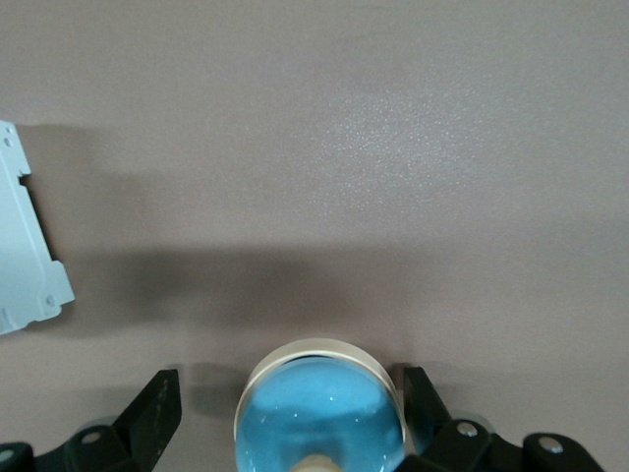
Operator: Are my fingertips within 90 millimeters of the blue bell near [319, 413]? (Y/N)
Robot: Y.
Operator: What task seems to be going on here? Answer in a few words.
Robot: Reaching for a blue domed object
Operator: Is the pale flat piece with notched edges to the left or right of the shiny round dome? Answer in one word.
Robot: Left
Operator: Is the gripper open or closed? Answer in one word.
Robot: Open
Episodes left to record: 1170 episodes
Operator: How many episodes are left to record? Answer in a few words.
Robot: 1170 episodes
